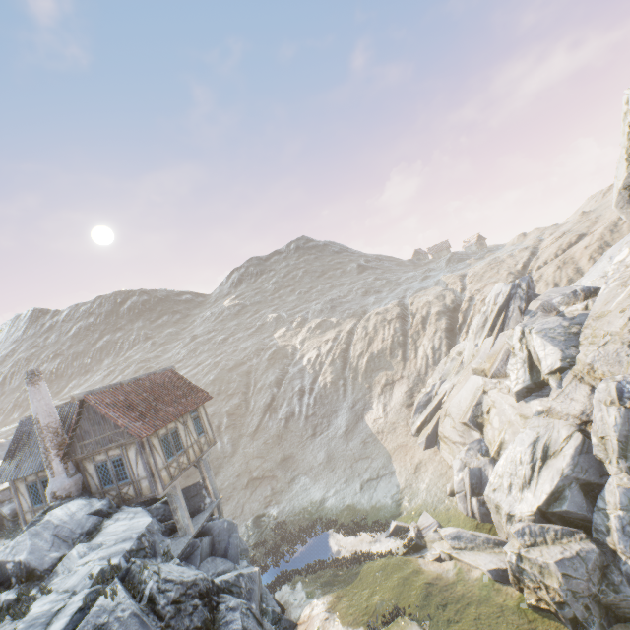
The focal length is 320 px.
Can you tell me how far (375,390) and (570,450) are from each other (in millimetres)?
24532

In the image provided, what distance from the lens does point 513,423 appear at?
808 inches

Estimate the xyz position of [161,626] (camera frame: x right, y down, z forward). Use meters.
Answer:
(-4.16, 8.48, 8.57)

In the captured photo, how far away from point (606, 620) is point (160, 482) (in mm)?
19169

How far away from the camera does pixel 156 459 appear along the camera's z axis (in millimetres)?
16094

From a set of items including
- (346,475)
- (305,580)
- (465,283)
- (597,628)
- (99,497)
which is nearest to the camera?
(597,628)

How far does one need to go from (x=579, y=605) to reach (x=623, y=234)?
119 feet

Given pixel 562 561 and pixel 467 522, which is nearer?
pixel 562 561

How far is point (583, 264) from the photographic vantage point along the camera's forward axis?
32969mm

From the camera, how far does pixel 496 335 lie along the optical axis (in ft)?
87.9

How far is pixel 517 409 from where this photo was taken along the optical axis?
20734 mm

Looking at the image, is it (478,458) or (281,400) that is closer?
(478,458)

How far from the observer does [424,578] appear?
52.2ft

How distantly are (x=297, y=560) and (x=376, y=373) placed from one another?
23674 millimetres

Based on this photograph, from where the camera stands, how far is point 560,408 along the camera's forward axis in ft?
57.3

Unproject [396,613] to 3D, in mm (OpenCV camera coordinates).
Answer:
(3591, 13211, 13930)

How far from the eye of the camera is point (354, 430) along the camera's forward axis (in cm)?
3478

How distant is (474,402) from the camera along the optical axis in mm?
24750

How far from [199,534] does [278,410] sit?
2470 centimetres

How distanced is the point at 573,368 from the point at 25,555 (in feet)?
87.5

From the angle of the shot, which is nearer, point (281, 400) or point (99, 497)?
point (99, 497)

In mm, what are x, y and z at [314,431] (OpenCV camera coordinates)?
(-59, 13875, 37469)

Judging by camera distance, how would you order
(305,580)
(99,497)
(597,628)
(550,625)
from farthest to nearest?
(305,580), (99,497), (550,625), (597,628)
